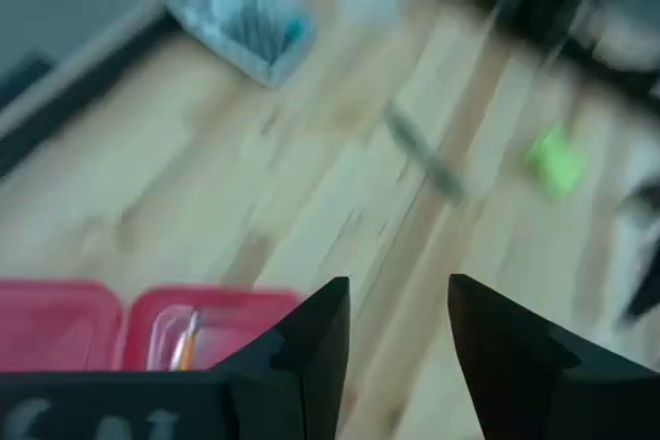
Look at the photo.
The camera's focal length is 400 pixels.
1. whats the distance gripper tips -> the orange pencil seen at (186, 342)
27.7 centimetres
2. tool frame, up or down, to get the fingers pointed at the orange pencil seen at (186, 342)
down
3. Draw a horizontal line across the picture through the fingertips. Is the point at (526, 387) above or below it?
below
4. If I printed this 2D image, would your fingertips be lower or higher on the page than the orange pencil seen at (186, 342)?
higher
